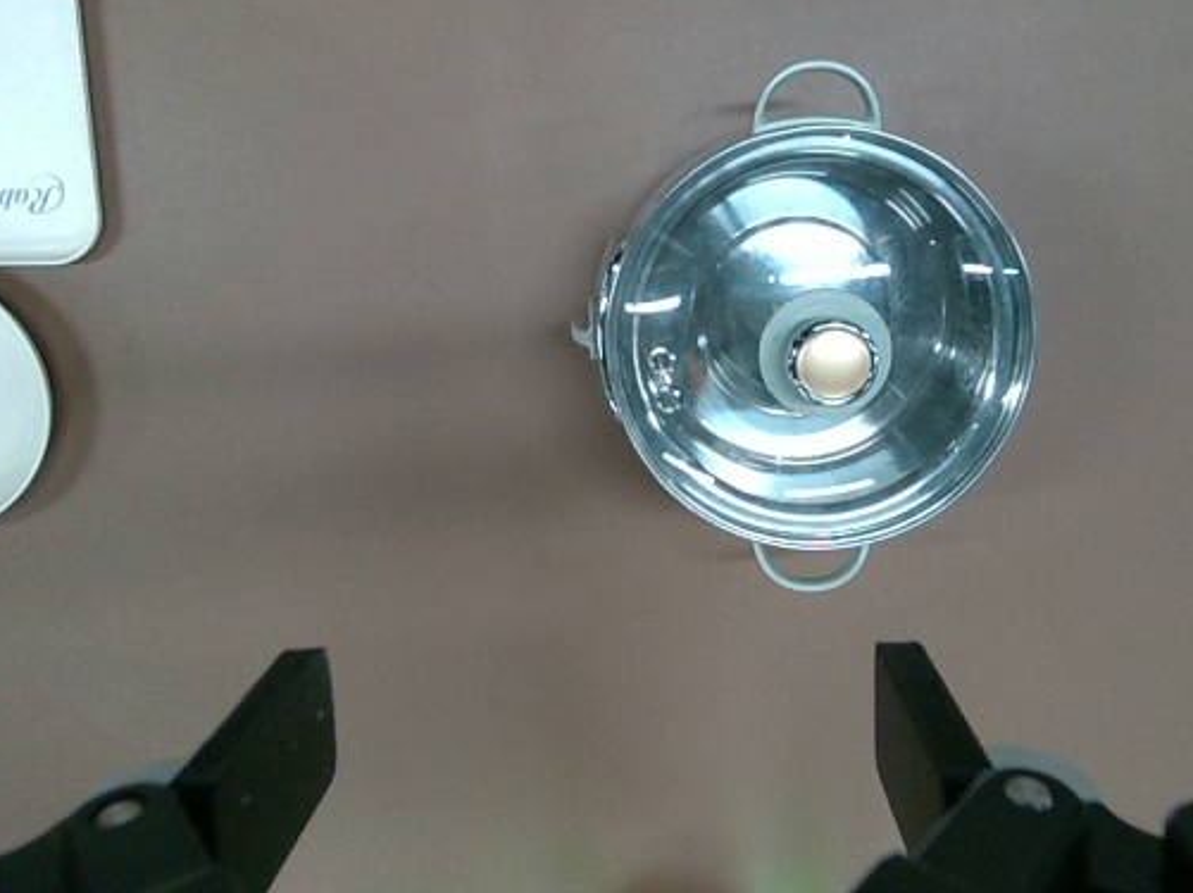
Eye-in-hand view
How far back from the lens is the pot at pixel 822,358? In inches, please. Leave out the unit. 18.7
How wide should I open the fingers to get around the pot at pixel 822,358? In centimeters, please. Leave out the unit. 25.0
